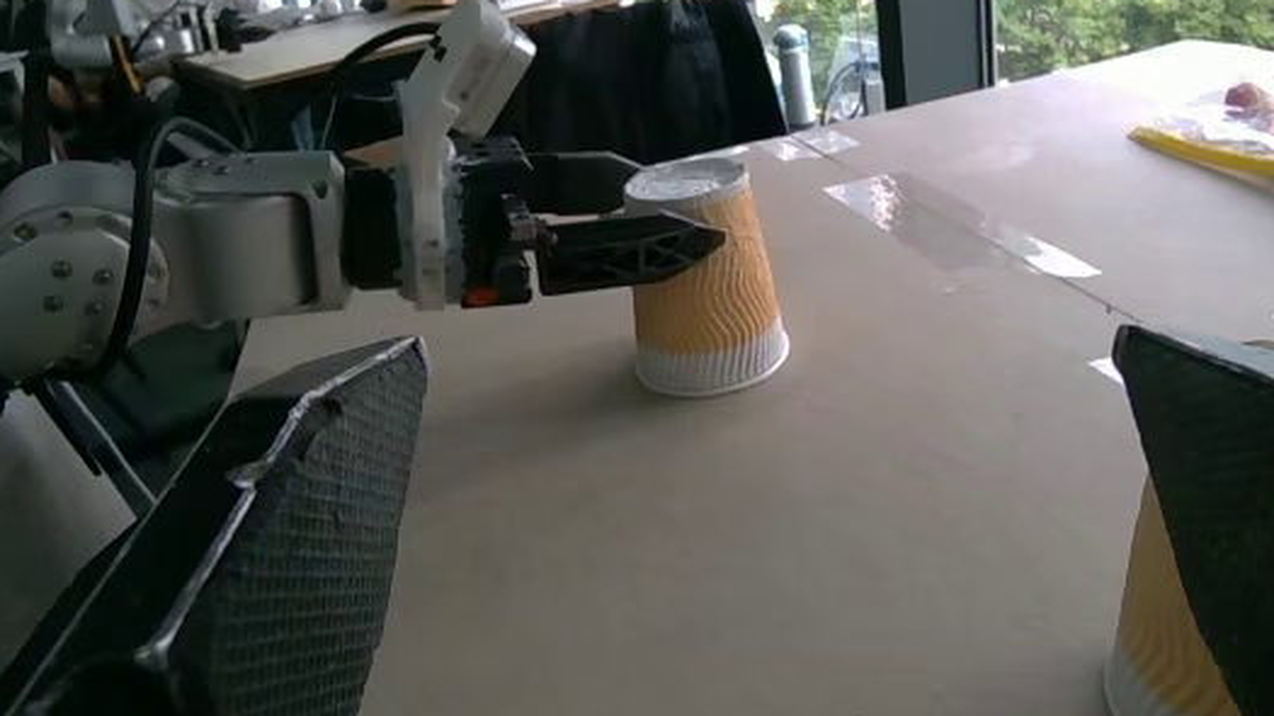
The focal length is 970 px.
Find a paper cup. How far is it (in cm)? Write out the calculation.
Pixel: (707, 328)
Endpoints: (700, 158), (714, 393)
Apparent span = √((714 - 700)² + (393 - 158)²) = 235 px
Real span ≈ 9.9 cm
Depth = focal length × real span / apparent span = 970 × 9.9 / 235 = 40.9 cm
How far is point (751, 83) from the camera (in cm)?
116.0
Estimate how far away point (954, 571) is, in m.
0.284
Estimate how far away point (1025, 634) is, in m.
0.258
